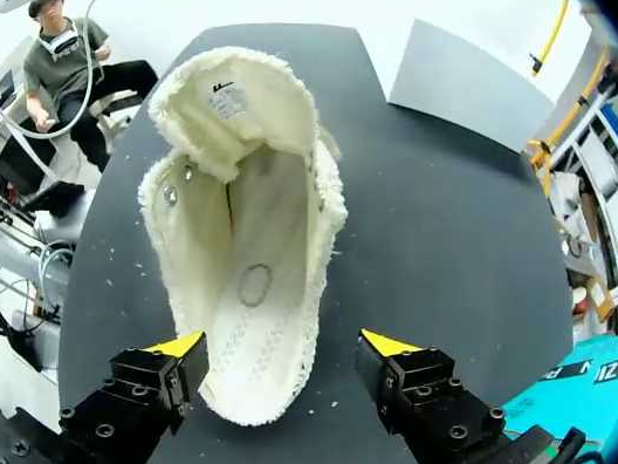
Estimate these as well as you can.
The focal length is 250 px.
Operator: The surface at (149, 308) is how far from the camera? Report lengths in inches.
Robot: 6.4 in
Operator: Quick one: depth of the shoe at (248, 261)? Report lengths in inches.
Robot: 7.0 in
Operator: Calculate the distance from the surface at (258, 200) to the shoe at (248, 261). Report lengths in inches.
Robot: 2.1 in
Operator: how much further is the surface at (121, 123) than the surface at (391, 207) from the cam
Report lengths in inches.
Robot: 37.2 in
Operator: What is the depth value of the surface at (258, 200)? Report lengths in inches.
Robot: 8.0 in
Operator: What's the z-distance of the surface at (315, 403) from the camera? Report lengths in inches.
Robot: 5.8 in
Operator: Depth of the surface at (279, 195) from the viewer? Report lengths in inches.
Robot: 8.2 in
